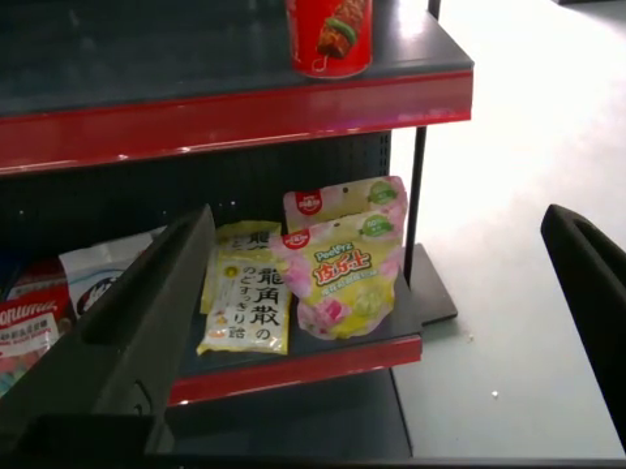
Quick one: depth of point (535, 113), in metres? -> 1.992 metres.
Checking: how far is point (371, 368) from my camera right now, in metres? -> 0.647 metres.
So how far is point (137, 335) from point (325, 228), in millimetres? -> 454 millimetres.
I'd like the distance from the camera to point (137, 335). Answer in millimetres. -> 84 millimetres.
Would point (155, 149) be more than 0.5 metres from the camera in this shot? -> No.
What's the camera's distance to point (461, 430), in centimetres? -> 107.4 centimetres.
